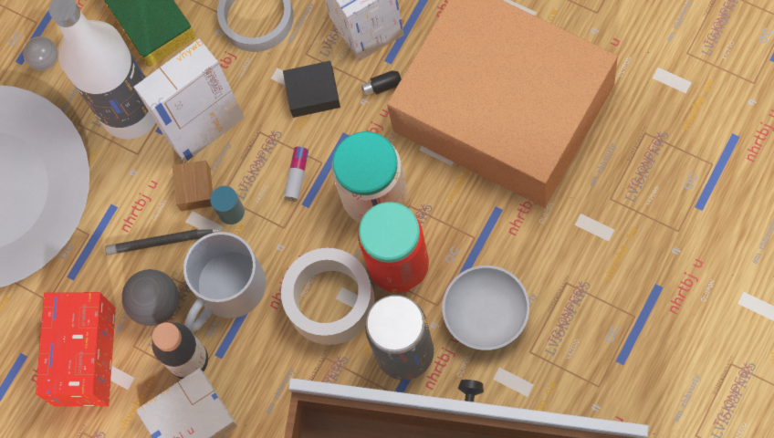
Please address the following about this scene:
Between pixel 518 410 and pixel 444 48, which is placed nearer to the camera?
pixel 518 410

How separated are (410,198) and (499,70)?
191 mm

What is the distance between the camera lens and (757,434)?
5.956 feet

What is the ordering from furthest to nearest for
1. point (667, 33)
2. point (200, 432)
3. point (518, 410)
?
point (667, 33) → point (200, 432) → point (518, 410)

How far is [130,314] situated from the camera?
1.872m

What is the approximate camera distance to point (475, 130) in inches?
73.07

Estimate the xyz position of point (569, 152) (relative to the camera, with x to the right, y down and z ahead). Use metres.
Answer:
(0.213, -0.077, 1.881)

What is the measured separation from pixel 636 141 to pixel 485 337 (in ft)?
0.992

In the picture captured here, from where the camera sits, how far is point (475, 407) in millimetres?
1664

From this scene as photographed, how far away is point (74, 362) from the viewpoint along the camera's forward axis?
1.834 meters

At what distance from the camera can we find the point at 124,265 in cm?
194.2

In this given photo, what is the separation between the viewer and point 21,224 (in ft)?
6.447

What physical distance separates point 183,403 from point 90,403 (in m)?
0.113

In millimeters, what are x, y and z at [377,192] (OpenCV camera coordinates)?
(-11, -30, 1823)

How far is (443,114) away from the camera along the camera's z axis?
6.120 feet

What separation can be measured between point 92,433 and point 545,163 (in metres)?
0.614

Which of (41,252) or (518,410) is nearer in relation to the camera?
(518,410)
